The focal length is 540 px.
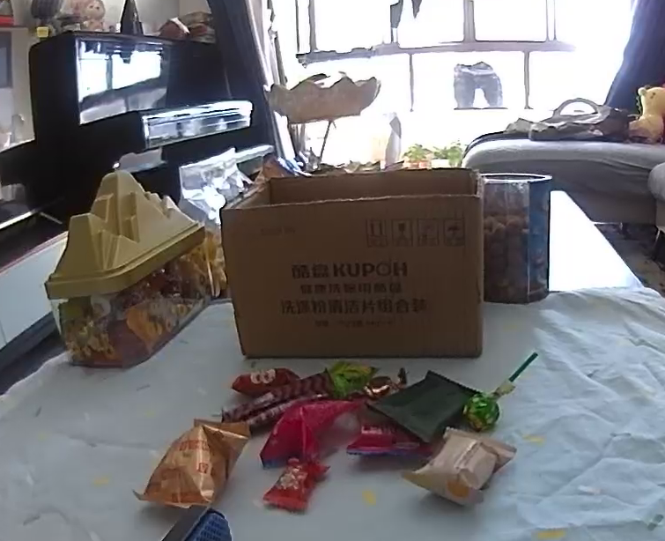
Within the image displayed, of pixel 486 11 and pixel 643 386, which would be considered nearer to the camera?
pixel 643 386

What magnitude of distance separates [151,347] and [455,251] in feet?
1.112

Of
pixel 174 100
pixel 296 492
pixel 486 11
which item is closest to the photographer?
pixel 296 492

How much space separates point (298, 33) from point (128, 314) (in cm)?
432.4

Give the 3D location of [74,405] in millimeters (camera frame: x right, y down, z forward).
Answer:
(-259, 119, 480)

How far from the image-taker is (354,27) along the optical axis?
4.221 metres

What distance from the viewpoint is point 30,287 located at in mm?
1485

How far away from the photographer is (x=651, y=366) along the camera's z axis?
41.3cm

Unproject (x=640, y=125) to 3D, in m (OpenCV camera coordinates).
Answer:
(1.420, -0.746, 2.234)

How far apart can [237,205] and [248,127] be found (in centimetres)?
248.9

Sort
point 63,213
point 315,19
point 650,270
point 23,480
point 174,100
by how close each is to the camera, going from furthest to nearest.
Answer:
point 315,19 > point 174,100 > point 63,213 > point 650,270 > point 23,480

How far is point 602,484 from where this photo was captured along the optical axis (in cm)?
28.5

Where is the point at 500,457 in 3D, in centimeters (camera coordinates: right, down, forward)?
(10.3, 11.7, 31.4)

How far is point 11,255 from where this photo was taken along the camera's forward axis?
1481mm

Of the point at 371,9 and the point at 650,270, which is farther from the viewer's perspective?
the point at 371,9

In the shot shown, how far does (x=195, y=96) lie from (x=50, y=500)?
9.138ft

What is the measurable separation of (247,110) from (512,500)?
9.156ft

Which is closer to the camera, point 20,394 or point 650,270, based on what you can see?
point 20,394

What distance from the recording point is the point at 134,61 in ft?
7.249

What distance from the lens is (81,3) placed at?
2025mm

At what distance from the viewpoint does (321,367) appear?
0.491 metres

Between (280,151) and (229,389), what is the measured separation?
257.8 centimetres

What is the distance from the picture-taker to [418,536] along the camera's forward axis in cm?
27.5
